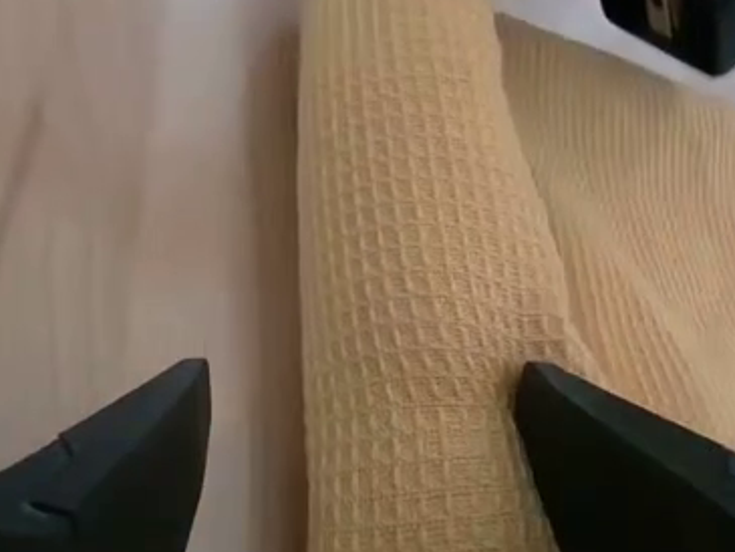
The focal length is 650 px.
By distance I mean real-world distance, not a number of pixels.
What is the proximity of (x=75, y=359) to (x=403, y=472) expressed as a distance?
60mm

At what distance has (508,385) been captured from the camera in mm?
112

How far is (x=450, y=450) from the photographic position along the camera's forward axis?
10.6 cm

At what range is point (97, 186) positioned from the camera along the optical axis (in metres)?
0.131

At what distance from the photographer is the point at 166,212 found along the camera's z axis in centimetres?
13.7

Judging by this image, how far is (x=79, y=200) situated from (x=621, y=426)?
105 mm

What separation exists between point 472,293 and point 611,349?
0.075m

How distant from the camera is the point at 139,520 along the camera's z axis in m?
0.071

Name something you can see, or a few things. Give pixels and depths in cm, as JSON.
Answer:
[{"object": "roll", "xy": [417, 309], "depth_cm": 11.6}]

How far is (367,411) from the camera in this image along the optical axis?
4.34 inches

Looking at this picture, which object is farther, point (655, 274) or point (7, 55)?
point (655, 274)

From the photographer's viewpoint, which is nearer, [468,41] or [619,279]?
[468,41]

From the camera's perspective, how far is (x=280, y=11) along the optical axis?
19.1 cm

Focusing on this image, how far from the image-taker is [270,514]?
0.115 metres

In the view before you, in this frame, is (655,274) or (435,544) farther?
(655,274)

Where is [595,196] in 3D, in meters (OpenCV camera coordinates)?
(0.072, -0.026, 0.217)

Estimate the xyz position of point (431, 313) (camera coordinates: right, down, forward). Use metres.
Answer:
(0.011, 0.006, 0.116)
